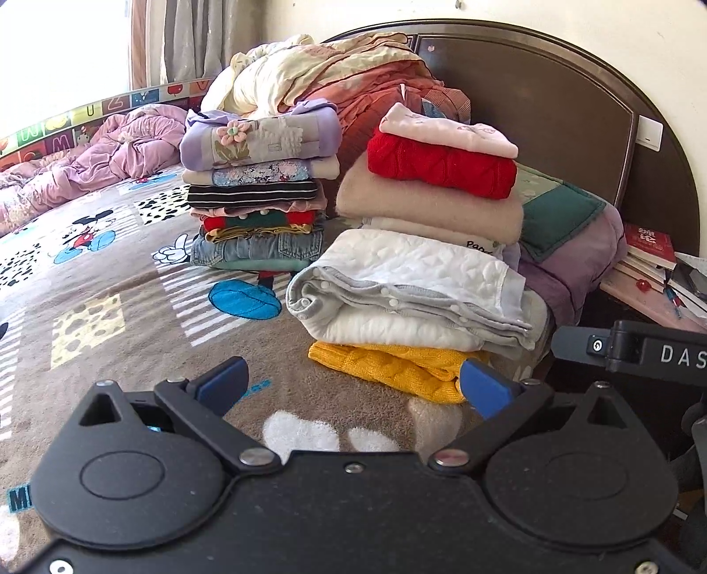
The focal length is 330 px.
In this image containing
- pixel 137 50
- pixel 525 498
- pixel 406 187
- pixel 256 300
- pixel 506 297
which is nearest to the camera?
pixel 525 498

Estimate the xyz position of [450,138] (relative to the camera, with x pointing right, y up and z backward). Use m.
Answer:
(0.109, 0.167, -0.340)

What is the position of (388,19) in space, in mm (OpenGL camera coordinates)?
(130, 1043, -976)

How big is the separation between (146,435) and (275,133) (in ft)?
1.310

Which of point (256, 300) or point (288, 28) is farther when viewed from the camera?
point (288, 28)

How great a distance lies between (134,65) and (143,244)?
1.395m

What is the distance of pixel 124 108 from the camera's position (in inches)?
46.62

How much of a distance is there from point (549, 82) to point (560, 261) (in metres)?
0.543

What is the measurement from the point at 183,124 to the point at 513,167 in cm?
142.5

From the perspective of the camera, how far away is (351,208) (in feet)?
1.370

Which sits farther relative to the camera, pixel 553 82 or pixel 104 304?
pixel 553 82

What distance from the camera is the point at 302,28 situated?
1286 millimetres

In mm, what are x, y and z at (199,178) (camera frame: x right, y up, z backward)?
(-217, 150, -409)

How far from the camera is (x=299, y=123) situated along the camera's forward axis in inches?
15.25

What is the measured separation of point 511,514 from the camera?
41mm

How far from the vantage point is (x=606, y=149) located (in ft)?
1.949

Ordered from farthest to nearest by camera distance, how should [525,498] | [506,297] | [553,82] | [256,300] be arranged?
[553,82] → [256,300] → [506,297] → [525,498]

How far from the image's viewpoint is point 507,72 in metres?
0.723

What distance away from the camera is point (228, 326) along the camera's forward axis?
1.293 feet

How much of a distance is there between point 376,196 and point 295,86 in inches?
17.06

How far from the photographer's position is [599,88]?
1.792 feet

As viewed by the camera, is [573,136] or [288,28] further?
[288,28]

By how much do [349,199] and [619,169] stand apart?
2.328ft
